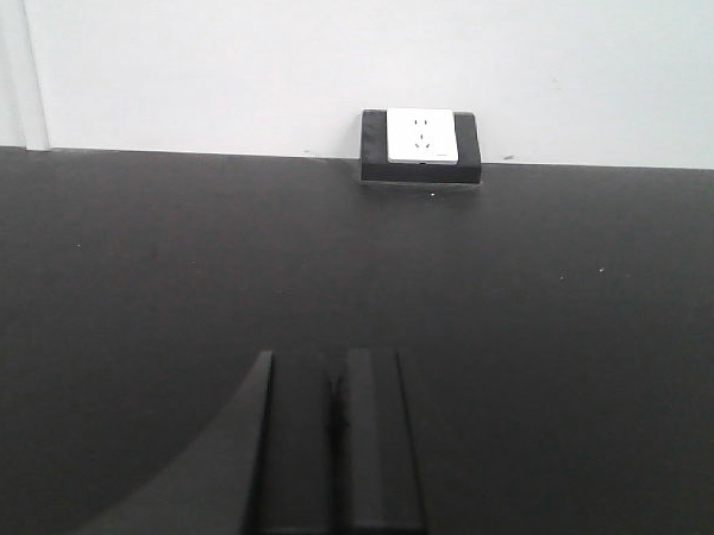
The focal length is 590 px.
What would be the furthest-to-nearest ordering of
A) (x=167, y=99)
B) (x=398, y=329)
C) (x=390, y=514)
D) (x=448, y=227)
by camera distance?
(x=167, y=99), (x=448, y=227), (x=398, y=329), (x=390, y=514)

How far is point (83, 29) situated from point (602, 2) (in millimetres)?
641

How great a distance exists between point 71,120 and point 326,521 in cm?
82.5

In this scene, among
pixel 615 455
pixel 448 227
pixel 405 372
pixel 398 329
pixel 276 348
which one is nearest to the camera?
pixel 405 372

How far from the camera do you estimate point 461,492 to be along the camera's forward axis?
0.081m

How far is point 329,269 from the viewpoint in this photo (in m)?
0.520

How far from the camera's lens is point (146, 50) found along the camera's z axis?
28.85 inches

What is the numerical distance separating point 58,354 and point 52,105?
1.648 feet

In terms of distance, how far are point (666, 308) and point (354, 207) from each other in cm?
31.8

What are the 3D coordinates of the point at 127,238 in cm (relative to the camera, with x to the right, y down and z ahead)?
(-21.8, -2.8, 55.4)

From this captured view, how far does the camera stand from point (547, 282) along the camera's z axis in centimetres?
52.0

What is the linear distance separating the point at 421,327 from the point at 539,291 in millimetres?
123

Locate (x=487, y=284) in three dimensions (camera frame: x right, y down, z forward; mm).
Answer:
(111, 15, 510)

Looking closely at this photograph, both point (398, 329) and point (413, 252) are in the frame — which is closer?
point (398, 329)

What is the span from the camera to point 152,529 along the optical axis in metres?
0.067

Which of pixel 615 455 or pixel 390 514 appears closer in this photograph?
pixel 390 514

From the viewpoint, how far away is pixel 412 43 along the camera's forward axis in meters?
0.740

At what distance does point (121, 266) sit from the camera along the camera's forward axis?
0.505 metres

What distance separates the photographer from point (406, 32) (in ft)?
2.408

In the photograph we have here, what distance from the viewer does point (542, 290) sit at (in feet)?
1.661

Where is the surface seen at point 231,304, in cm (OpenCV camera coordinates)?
(-9.9, 2.9, 46.0)

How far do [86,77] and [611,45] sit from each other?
26.46 inches

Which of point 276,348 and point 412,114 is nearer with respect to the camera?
point 276,348
